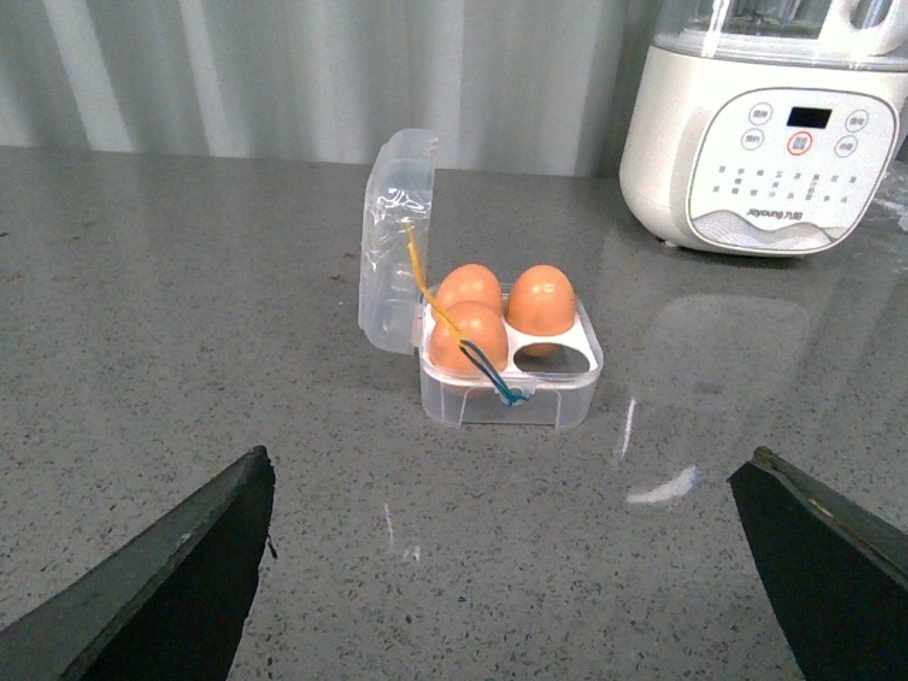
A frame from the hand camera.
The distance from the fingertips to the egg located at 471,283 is 23.0 centimetres.
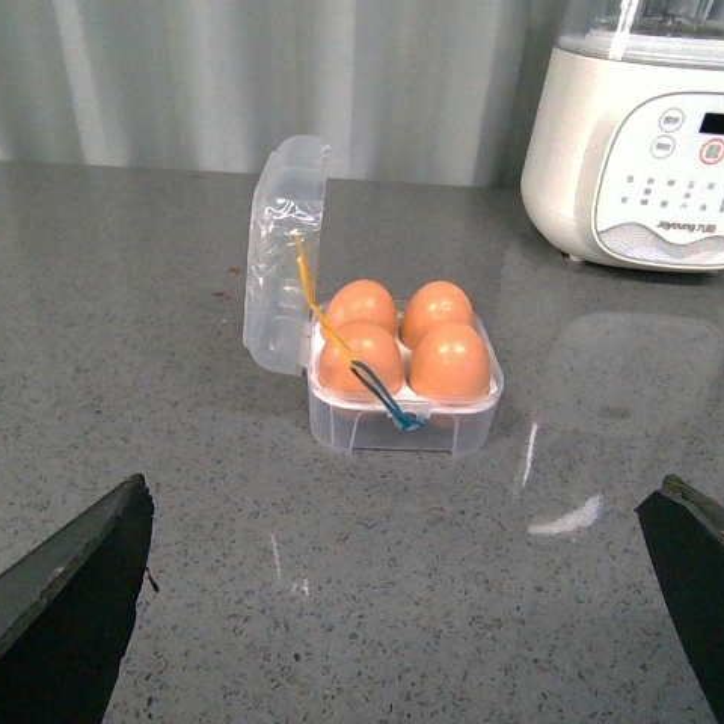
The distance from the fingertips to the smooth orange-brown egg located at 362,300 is 22.9 centimetres.
